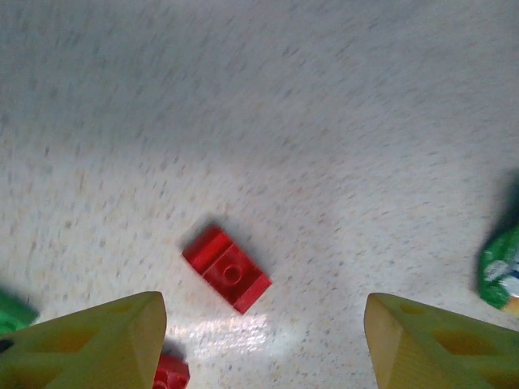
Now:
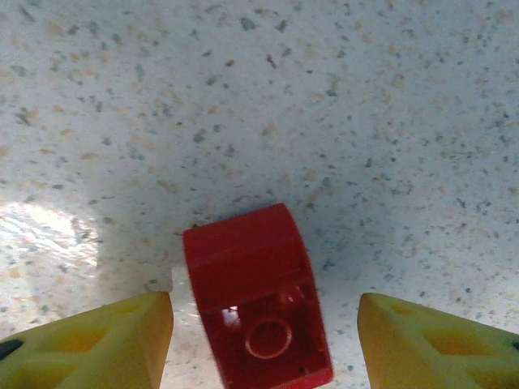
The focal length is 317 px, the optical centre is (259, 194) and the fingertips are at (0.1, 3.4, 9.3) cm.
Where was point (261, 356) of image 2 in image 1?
[232, 284]
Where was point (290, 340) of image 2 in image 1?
[240, 273]
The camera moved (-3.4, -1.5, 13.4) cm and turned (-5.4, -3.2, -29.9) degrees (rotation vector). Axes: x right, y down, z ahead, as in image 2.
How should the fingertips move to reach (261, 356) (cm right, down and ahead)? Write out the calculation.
Same point in image 1: (232, 284)
Lens distortion: small
Corrected for the turn = (232, 284) rotated by (5.4, 3.2, 29.9) degrees = (217, 233)
Shift in y = 233 - 356 = -123 px
Pixels from centre = 233 - 194 = 39 px
Depth = (focal length * move down - pixels from centre * move ahead) / shift = (317 * (-1.5) - 39 * 13.4) / (-123) = (-475.5 - 522.6) / (-123) = -998.1 / (-123) = 8.1 cm
Right of the camera = (x - centre x) * depth / focal length = (261 - 259) * 8.1 / 317 = 0.1 cm
Down from the camera = (y - centre y) * depth / focal length = (356 - 194) * 8.1 / 317 = 4.1 cm
From the fingertips = (right, down, depth) - fingertips = (0.1, 4.1, 8.1) - (0.1, 3.4, 9.3) = (0.0, 0.7, -1.2) cm
Would closing now pinch that exact spot? yes
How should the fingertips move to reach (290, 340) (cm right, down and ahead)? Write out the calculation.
Same point in image 1: (240, 273)
Lens distortion: small
Corrected for the turn = (240, 273) rotated by (5.4, 3.2, 29.9) degrees = (229, 228)
Shift in y = 228 - 340 = -112 px
Pixels from centre = 228 - 194 = 34 px
Depth = (focal length * move down - pixels from centre * move ahead) / shift = (317 * (-1.5) - 34 * 13.4) / (-112) = (-475.5 - 455.6) / (-112) = -931.1 / (-112) = 8.3 cm
Right of the camera = (x - centre x) * depth / focal length = (290 - 259) * 8.3 / 317 = 0.8 cm
Down from the camera = (y - centre y) * depth / focal length = (340 - 194) * 8.3 / 317 = 3.8 cm
From the fingertips = (right, down, depth) - fingertips = (0.8, 3.8, 8.3) - (0.1, 3.4, 9.3) = (0.7, 0.4, -1.0) cm
Would closing now pinch that exact spot? yes
